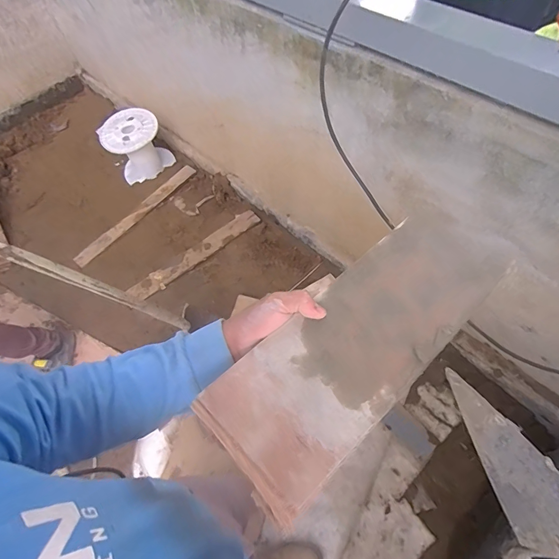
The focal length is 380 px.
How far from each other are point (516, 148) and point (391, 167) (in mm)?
385

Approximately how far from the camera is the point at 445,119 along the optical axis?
0.920 metres

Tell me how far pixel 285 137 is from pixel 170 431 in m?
1.244

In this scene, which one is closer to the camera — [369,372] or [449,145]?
[369,372]

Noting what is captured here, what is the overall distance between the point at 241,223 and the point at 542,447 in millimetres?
1554

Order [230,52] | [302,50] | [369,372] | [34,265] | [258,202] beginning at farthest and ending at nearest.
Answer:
[258,202]
[230,52]
[302,50]
[34,265]
[369,372]

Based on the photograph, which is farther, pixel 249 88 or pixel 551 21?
pixel 249 88

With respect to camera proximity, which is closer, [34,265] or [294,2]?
[34,265]

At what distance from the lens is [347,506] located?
1235 mm

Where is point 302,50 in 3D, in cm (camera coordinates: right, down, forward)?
(6.8, -67.5, 111.0)

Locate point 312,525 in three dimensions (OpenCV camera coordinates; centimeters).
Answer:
(10.7, 80.0, 122.6)

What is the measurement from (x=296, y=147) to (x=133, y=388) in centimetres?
136.0

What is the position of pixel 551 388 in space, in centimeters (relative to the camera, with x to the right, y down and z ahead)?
(92.6, 37.2, 128.1)

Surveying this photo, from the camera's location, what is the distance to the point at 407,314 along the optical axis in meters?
0.380

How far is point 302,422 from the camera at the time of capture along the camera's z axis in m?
0.314

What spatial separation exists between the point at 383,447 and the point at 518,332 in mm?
577

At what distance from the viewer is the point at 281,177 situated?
5.781 ft

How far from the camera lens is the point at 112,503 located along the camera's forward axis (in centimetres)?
27.8

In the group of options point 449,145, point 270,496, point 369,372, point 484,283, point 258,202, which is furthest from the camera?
point 258,202

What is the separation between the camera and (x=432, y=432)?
1361 millimetres

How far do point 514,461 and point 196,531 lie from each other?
27.9 cm

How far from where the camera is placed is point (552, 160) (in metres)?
0.794

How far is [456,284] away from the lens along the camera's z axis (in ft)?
1.294
